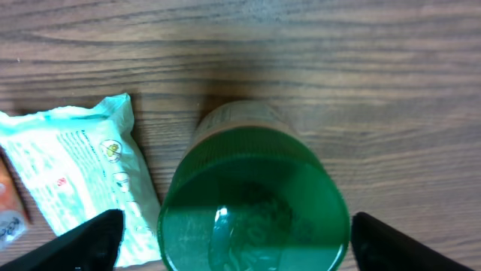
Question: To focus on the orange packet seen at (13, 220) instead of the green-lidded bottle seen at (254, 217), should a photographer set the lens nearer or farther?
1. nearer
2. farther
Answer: 2.

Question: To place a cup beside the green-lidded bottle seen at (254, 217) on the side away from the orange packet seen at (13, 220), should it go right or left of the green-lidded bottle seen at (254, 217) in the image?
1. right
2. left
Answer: 1.

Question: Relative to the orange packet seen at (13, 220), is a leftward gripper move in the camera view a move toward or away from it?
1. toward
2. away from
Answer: 1.

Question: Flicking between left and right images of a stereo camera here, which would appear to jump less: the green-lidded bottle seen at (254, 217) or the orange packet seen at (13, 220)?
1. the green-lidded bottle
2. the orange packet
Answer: 2.

